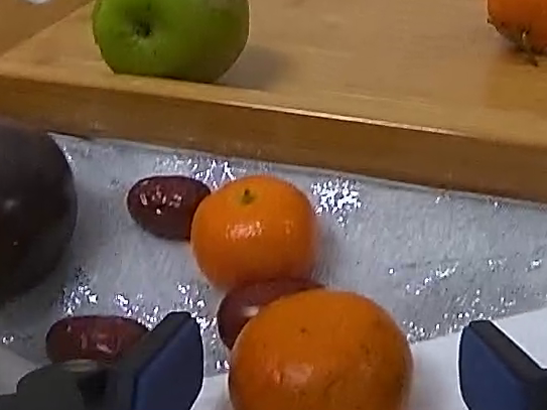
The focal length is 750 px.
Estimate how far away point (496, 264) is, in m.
0.216
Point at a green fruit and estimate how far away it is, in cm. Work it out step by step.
Pixel: (169, 13)
Edge pixels: (95, 2), (249, 19)
Size in the image = sqrt((249 - 95)**2 + (19 - 2)**2) = 155 px
True size ~ 5.9 cm
Depth = focal length * true size / size in the image = 750 * 5.9 / 155 = 28.5 cm
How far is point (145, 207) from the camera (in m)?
0.235
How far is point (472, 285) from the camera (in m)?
0.210
